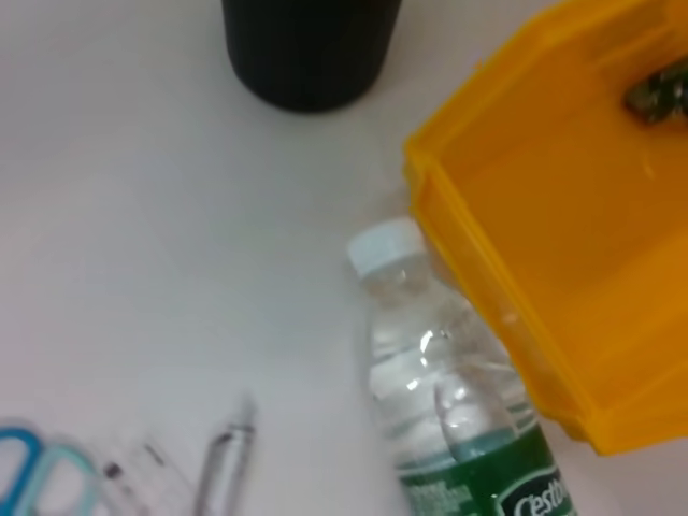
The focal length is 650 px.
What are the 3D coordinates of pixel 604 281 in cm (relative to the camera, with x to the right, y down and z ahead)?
(12.2, 1.0, 31.4)

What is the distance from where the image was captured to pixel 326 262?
302mm

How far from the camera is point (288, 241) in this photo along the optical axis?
0.303m

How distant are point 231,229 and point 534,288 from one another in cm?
14.5

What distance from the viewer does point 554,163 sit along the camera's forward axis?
1.071 ft

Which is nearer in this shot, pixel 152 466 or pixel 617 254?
pixel 152 466

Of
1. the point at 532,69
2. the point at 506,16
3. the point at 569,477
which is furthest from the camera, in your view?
the point at 506,16

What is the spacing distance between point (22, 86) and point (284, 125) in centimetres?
12.3

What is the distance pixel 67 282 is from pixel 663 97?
28.6 centimetres

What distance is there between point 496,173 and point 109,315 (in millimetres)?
193

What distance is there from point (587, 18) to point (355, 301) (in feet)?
0.487

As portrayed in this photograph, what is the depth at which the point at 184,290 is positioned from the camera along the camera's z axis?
292 mm

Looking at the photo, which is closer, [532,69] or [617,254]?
[532,69]

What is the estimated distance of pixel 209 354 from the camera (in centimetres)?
28.6

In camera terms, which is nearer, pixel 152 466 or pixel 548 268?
pixel 152 466

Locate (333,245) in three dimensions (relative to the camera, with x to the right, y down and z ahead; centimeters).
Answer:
(-0.8, -0.7, 30.5)

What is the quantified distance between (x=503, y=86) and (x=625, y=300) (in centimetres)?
13.2

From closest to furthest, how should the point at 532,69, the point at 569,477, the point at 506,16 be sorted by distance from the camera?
1. the point at 532,69
2. the point at 569,477
3. the point at 506,16

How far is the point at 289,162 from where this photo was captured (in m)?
0.313

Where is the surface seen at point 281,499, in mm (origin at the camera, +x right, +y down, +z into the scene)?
(-29, 100, 274)

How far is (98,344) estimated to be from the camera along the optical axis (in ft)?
0.925

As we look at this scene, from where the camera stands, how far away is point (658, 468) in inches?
11.73

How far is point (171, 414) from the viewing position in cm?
27.8
